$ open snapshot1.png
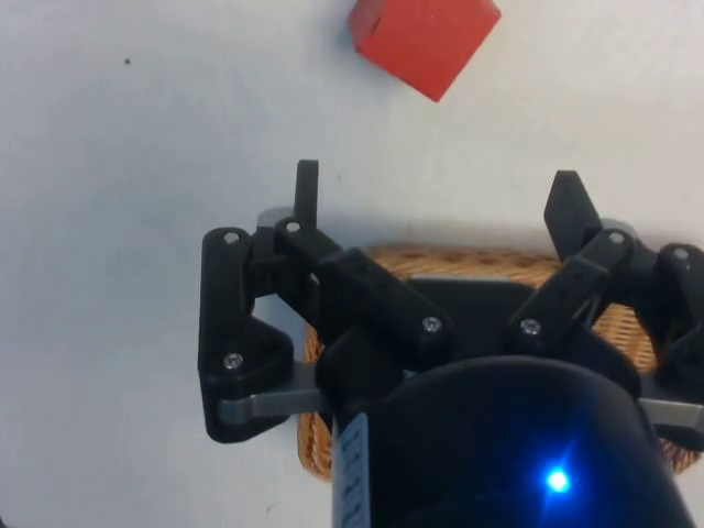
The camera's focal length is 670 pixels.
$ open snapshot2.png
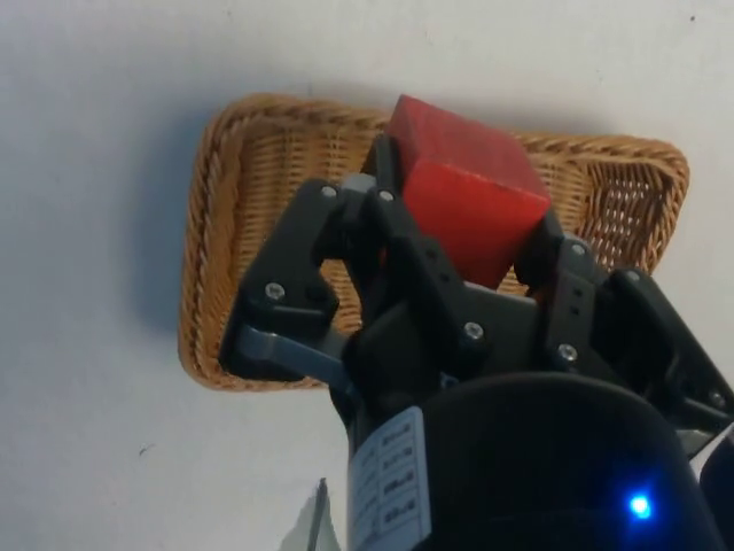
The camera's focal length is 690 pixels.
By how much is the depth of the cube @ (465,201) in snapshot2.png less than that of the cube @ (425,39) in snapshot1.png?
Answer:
9.7cm
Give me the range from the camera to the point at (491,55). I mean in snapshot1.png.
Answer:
around 35.7cm
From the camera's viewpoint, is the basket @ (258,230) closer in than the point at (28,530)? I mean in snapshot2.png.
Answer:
yes
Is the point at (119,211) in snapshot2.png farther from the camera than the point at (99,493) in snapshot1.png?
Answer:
no
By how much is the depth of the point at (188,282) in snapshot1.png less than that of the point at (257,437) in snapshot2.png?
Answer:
12.6cm
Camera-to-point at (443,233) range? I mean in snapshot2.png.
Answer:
around 20.7cm
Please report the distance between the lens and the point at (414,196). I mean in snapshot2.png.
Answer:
around 20.1cm
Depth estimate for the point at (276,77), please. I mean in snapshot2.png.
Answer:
around 38.4cm
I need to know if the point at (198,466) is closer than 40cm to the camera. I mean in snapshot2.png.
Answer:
no
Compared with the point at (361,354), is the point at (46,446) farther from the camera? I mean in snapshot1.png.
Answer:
yes
